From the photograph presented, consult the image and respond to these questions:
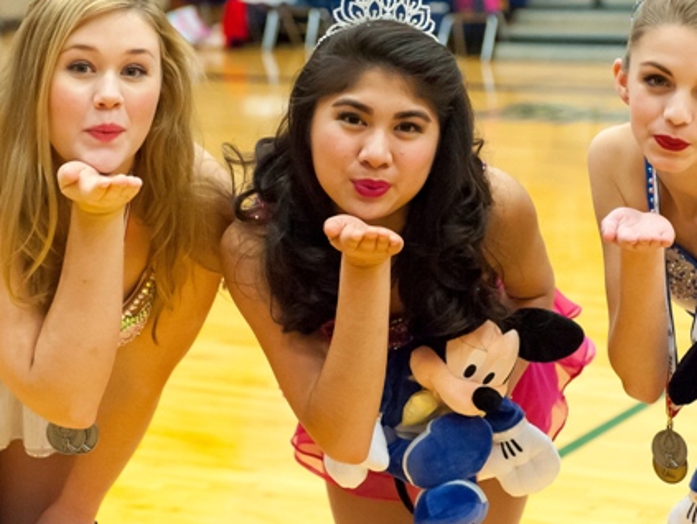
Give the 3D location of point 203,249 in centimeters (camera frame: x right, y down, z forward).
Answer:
(-24, -2, 245)

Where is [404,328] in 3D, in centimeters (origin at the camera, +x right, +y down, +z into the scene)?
(9, 11, 249)

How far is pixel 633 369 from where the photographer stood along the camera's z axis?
95.2 inches

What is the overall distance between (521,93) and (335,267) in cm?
967

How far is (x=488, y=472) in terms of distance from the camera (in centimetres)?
241

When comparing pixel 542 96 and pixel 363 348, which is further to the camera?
pixel 542 96

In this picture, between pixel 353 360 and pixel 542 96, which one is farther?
pixel 542 96

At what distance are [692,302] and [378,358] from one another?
60cm

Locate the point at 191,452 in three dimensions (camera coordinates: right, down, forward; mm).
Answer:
(-457, 556, 4389)

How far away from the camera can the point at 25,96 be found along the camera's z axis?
2.29m

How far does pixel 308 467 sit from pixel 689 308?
0.72m

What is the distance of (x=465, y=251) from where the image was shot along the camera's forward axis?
240cm

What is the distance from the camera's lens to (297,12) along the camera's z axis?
15.9 metres

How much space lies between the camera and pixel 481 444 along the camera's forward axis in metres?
2.37

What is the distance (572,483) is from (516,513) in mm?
1535

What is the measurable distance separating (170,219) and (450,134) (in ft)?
1.54

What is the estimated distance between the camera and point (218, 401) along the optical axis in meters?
4.84

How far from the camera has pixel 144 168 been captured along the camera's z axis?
7.91ft

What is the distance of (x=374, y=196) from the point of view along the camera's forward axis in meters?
2.32

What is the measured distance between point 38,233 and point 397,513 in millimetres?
789

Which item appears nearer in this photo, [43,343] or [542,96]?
[43,343]
